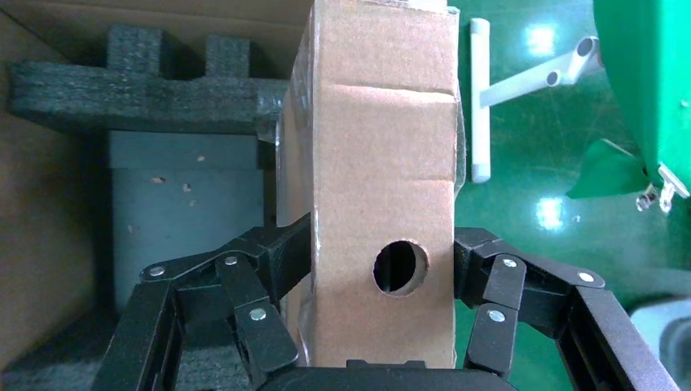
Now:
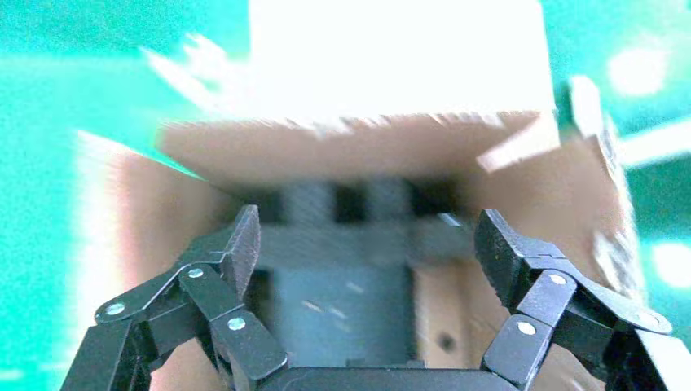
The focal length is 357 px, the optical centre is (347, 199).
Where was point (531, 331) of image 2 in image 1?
on the gripper
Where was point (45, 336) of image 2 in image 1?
out of view
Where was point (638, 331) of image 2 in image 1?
on the gripper
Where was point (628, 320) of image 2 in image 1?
on the gripper
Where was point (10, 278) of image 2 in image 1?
out of view
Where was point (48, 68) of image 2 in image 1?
out of view
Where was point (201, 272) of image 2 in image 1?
on the gripper
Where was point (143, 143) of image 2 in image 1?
out of view
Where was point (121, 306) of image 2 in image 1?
on the gripper
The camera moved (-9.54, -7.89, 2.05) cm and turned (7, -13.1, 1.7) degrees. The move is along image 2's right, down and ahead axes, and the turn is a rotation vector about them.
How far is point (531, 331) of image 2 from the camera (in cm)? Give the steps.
Same point in image 1: it moves with the camera, so can't triangulate
Depth: about 8.2 cm
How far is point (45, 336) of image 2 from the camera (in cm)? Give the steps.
Same point in image 1: out of view, so can't triangulate
Depth: about 40.6 cm
